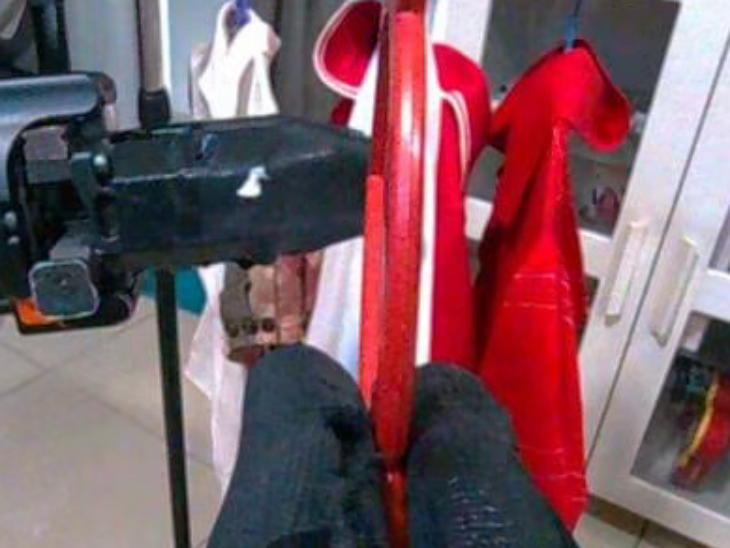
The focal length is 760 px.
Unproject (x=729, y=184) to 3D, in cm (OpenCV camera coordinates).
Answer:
(44.1, -10.7, 96.3)

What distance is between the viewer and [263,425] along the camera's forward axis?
0.250ft

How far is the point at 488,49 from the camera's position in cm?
106.8

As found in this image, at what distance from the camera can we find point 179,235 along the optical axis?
0.173 meters

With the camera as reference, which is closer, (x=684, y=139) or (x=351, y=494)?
(x=351, y=494)

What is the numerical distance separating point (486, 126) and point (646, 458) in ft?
2.633

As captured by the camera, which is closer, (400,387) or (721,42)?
(400,387)

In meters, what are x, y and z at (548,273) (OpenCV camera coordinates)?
(0.120, 0.000, 0.511)

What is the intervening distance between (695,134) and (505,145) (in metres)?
0.512

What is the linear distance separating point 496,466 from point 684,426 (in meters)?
1.169

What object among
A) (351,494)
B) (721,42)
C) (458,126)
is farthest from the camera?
(721,42)

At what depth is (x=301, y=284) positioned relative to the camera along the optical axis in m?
0.516

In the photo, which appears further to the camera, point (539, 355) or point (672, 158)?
point (672, 158)

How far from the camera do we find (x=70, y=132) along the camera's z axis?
16.7cm

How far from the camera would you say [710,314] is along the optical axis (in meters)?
1.027

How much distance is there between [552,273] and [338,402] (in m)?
0.448

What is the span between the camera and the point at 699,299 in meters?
1.027

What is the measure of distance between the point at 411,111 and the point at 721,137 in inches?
38.73

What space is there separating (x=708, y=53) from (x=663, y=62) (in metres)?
0.054

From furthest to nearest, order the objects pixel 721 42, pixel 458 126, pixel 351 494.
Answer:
1. pixel 721 42
2. pixel 458 126
3. pixel 351 494

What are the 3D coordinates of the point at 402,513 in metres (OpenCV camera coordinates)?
(0.004, 0.023, 0.073)

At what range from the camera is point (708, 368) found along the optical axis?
108.7cm

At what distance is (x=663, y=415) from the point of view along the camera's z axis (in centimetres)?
113.2
